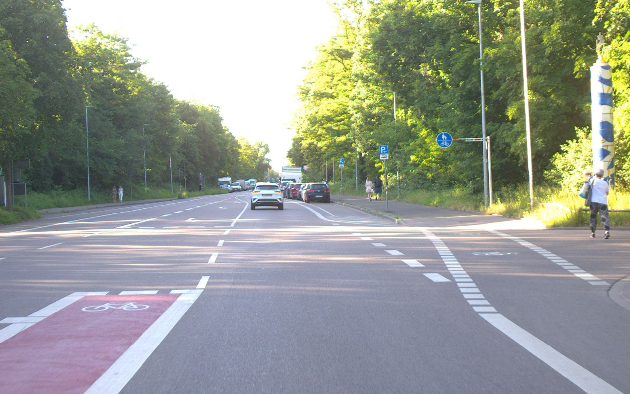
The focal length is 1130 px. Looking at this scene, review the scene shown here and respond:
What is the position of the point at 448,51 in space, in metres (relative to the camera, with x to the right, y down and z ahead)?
(5.80, -6.29, 49.19)

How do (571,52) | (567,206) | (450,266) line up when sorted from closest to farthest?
(450,266)
(567,206)
(571,52)

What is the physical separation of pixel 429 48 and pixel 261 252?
99.2 ft

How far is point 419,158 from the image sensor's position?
239 feet

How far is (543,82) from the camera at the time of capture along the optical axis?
43516 mm

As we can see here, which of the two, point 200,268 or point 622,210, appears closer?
point 200,268

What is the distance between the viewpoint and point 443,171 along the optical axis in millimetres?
65177

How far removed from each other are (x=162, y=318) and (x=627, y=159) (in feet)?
98.3

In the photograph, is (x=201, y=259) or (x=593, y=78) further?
(x=593, y=78)

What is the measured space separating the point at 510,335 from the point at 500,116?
39739 millimetres

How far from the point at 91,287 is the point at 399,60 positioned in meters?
39.0

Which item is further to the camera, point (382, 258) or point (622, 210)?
point (622, 210)

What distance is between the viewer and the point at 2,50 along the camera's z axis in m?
45.3

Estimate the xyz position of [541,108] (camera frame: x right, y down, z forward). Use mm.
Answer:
(8620, -3365, 43019)

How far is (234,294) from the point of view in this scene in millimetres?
14645

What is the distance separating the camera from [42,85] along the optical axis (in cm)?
4553

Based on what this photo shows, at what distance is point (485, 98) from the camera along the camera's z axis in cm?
4986

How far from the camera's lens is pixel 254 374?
28.8ft

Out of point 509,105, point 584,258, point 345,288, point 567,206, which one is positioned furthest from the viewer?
point 509,105

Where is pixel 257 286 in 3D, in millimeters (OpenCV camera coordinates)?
(-807, 1237, 15801)

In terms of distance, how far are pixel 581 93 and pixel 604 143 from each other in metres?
7.87

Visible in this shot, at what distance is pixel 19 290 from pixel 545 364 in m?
8.85

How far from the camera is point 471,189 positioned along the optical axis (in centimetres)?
5881
